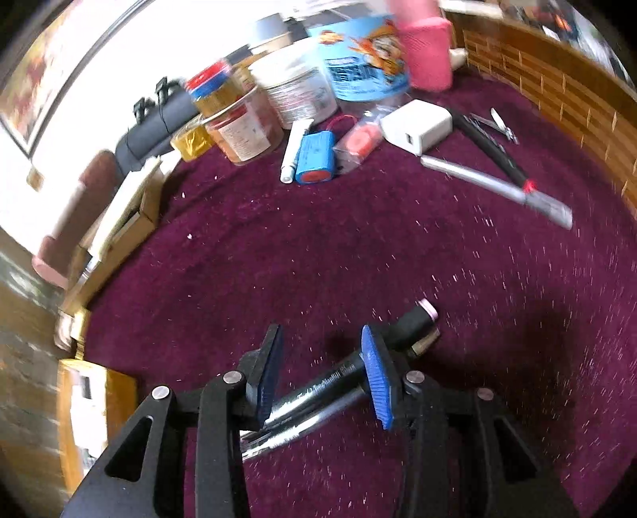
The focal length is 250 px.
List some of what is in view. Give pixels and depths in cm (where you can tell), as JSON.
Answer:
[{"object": "silver pen", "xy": [498, 185], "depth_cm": 13.7}, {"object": "blue battery pack", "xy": [315, 157], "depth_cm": 20.1}, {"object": "wooden ledge", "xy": [557, 92]}, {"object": "white charger", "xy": [418, 126], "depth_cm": 17.3}]

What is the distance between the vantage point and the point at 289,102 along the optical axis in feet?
0.787

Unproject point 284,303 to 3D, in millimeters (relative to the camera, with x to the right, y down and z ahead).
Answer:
(-23, 23, 160)

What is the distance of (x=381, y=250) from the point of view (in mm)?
154

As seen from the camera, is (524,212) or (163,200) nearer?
(524,212)

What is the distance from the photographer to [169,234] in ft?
0.855

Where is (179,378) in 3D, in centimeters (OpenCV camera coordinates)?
(-11.3, 8.8, 15.9)

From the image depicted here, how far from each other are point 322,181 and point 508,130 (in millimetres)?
191

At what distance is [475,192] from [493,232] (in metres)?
0.037

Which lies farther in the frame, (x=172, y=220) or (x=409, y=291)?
(x=172, y=220)

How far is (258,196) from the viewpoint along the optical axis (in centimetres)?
22.6

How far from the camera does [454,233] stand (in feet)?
0.463

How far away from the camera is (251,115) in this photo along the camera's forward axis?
0.230m

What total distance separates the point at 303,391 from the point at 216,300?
0.109m

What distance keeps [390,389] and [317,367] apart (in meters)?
0.072

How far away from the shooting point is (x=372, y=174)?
0.623 feet

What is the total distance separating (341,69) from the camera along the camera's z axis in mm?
192

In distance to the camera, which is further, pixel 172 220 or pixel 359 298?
pixel 172 220
